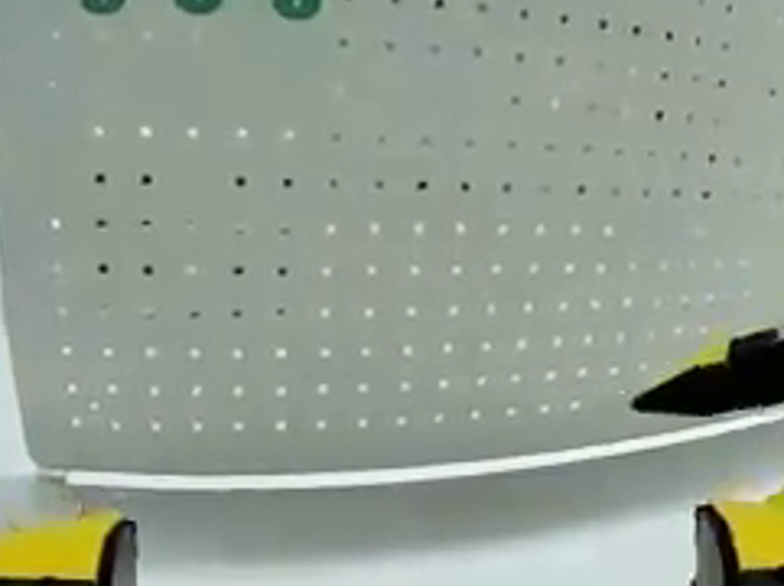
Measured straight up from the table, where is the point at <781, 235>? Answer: 17.5 centimetres
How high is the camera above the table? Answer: 28.5 centimetres
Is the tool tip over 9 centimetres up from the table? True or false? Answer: True
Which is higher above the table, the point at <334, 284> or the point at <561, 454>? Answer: The point at <334, 284>
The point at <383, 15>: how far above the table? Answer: 29.9 centimetres
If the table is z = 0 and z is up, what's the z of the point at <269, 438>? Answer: 4.0 centimetres
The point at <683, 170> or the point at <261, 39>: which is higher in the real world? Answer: The point at <261, 39>
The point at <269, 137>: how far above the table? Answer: 23.0 centimetres
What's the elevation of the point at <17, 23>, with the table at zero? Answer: 28.8 centimetres
